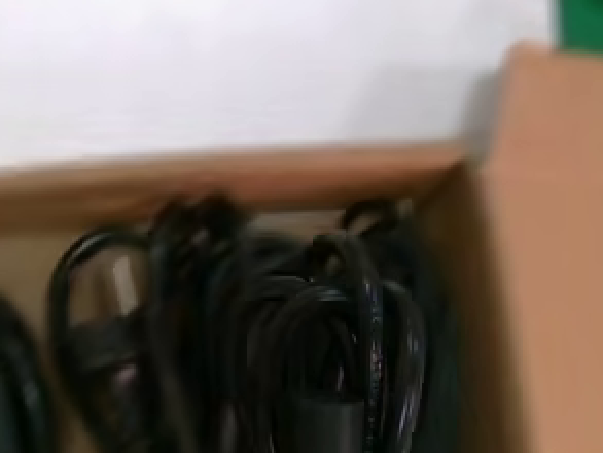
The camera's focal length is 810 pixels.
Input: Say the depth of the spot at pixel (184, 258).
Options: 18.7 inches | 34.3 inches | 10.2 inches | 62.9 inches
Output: 10.2 inches
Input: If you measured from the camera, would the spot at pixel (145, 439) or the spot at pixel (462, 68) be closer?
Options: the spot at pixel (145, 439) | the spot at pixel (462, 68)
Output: the spot at pixel (145, 439)
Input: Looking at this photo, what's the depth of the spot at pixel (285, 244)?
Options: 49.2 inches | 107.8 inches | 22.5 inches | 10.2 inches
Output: 10.2 inches
